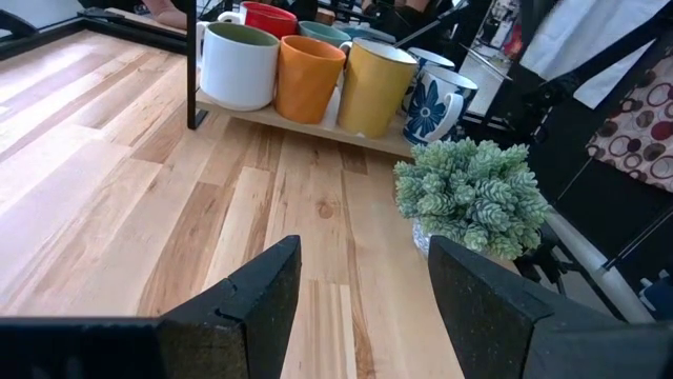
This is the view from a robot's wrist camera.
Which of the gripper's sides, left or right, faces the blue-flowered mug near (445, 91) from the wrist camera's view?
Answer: right
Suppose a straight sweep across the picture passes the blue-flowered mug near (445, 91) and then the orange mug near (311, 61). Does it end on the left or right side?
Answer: left
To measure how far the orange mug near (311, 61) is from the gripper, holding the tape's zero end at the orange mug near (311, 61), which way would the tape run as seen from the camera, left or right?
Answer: right
